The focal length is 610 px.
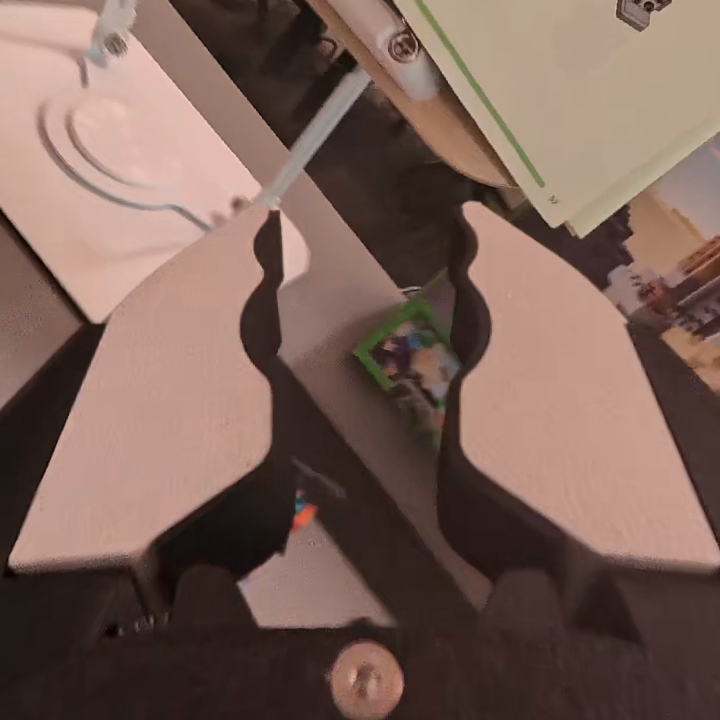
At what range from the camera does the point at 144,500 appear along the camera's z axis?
72 mm

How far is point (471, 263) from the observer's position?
10.5cm

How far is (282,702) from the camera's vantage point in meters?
0.05

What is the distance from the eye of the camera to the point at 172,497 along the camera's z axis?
0.07 meters

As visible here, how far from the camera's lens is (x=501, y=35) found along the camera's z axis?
19.4 cm

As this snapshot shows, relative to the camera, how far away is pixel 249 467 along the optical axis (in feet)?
0.24

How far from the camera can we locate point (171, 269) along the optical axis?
104mm

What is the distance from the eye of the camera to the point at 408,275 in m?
1.92

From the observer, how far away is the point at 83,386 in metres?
0.08
